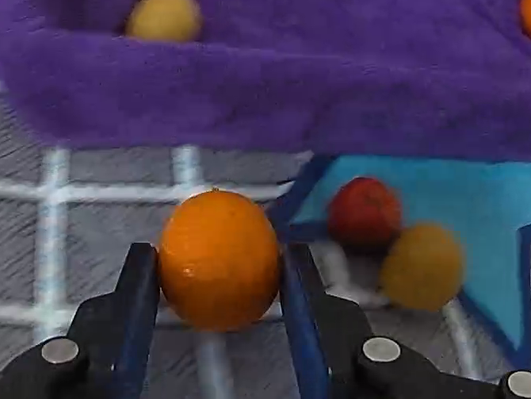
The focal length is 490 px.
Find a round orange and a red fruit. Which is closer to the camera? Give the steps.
Round orange: pixel (220, 260), depth ≈ 10.4 cm
Red fruit: pixel (365, 212), depth ≈ 13.9 cm
Depths: 10.4 < 13.9
Closer: round orange
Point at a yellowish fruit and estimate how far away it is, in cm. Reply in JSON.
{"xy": [421, 268], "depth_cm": 12.8}
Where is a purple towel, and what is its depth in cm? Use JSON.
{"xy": [345, 76], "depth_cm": 14.4}
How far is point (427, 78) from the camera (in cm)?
15.0
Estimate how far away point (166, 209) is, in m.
0.146
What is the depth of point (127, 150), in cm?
15.6
